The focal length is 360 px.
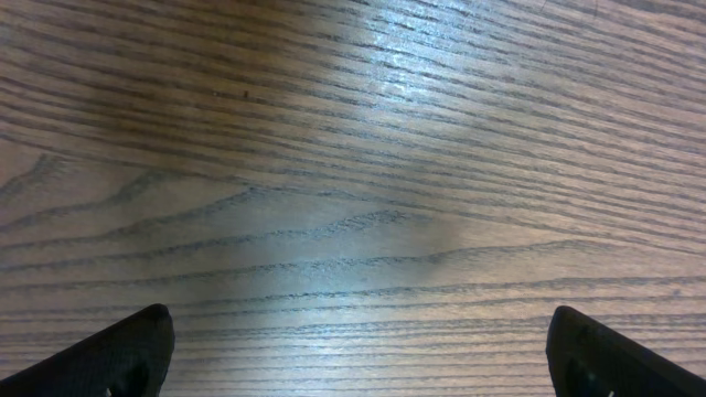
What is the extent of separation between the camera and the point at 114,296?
13.6 cm

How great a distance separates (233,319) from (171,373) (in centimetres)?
4.1

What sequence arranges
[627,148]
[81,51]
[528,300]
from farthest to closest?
[528,300], [627,148], [81,51]

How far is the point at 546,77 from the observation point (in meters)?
0.118

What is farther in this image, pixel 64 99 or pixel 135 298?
pixel 135 298

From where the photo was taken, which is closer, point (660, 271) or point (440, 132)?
point (440, 132)

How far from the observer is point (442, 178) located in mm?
129

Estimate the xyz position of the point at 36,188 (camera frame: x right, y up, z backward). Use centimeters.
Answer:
(-10.5, 0.4, -11.7)

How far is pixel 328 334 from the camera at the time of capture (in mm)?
154

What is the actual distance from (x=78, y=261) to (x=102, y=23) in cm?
8.3

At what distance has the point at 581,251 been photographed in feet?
0.488

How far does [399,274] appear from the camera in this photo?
0.474 feet

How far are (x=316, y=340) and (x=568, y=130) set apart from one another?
0.129 metres

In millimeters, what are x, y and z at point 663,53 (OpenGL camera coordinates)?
(103, 49, -118)

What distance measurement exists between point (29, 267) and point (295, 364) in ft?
0.354

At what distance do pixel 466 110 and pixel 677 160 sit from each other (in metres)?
0.088

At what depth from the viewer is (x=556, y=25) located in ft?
0.366

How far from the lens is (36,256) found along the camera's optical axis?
127mm

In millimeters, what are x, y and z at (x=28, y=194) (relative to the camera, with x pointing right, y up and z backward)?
(-108, 2, -118)

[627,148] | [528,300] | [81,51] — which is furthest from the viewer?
[528,300]

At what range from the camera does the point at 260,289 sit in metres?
0.141

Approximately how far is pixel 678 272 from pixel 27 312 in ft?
0.890
